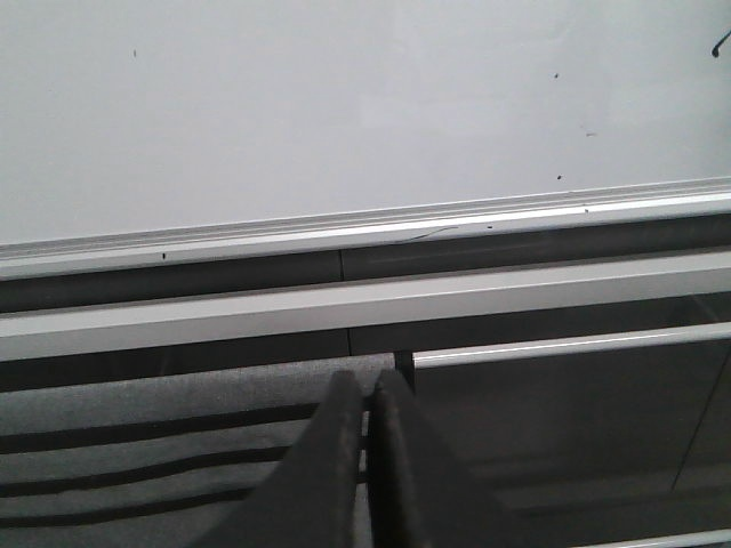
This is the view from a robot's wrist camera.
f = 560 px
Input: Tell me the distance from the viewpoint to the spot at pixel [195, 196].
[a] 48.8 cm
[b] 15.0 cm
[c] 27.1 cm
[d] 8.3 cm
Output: c
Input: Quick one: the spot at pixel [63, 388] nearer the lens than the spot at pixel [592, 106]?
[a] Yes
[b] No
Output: b
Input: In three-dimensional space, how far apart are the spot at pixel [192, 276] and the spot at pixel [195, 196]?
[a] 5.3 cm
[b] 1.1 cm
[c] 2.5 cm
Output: a
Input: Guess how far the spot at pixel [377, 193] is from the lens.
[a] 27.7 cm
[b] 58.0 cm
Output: a
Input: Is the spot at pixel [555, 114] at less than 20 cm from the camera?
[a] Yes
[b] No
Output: b
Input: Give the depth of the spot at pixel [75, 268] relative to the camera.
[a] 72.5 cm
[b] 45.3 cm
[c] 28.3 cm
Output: c
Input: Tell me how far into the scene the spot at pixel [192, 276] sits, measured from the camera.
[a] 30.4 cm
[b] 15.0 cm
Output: a
